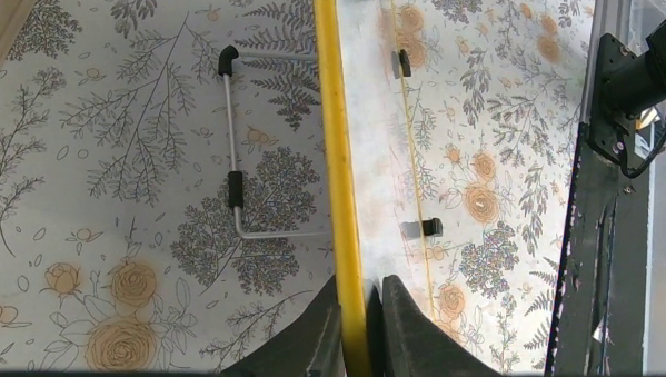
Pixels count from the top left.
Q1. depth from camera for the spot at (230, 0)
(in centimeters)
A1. The camera is 42.1cm from the spot at (230, 0).

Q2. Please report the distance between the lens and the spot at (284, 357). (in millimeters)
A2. Its depth is about 82mm.

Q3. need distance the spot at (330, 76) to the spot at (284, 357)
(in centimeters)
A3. My estimate is 7.2cm.

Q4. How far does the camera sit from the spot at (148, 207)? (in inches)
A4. Approximately 13.1in.

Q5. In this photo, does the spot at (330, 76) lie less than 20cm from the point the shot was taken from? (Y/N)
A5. Y.

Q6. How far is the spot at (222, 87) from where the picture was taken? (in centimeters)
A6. 38.8cm from the camera.

